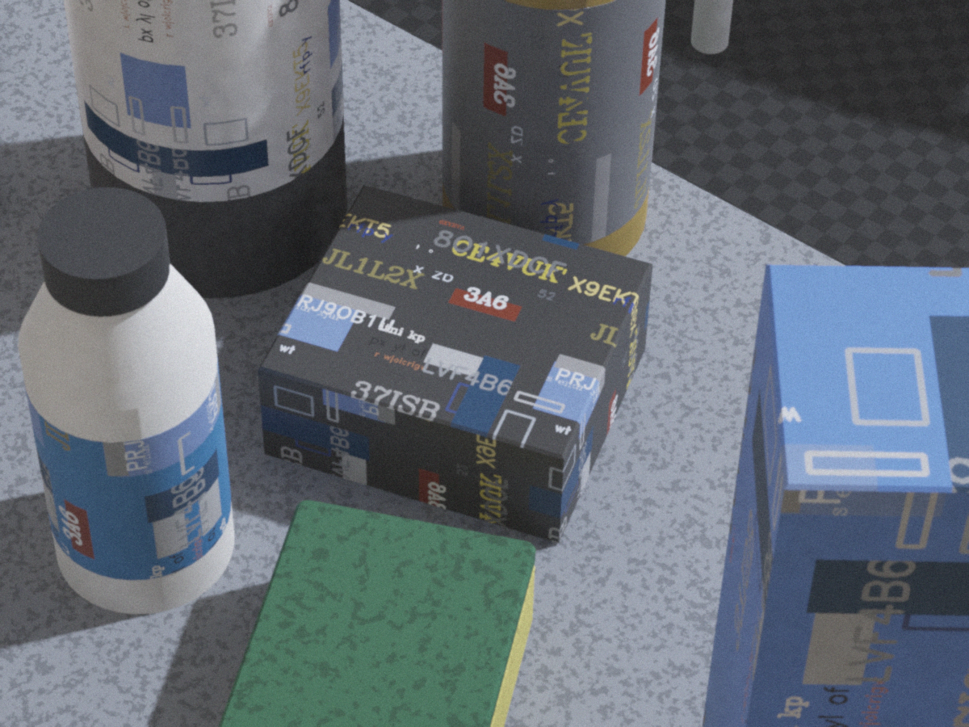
From where this photo was taken, how far away is the box at (456, 361)? In inches, please.
=> 27.1 inches
Checking: how far is the bottle at (126, 408) from my camera right now? In inches, please.
=> 24.3 inches
Pick the nearer of point (920, 67) and point (378, 350).
=> point (378, 350)
Find the depth of point (119, 290). In inches, please.
=> 23.6 inches
